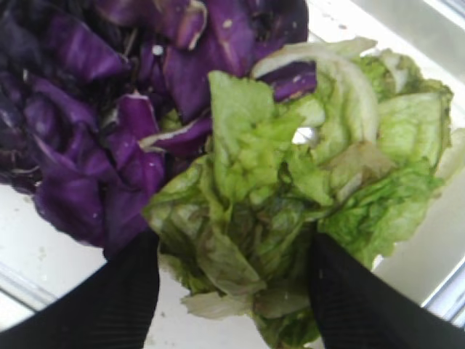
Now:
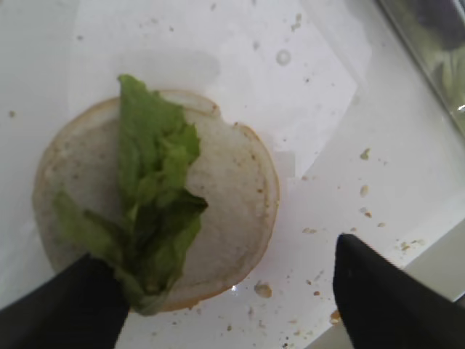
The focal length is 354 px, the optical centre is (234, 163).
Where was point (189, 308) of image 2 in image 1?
out of view
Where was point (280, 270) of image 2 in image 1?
out of view
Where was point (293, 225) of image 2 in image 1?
out of view
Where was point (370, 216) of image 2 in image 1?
out of view
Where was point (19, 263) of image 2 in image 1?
out of view
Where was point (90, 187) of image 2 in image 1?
out of view
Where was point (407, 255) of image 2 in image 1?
out of view
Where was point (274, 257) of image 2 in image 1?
out of view
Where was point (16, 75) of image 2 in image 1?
out of view
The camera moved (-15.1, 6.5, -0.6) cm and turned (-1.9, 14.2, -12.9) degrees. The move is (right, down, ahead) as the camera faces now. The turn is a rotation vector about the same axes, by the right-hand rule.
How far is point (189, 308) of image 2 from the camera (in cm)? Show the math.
Same point in image 1: out of view, so can't triangulate
Depth: about 16.3 cm
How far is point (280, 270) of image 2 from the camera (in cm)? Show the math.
Same point in image 1: out of view, so can't triangulate
Depth: about 16.6 cm
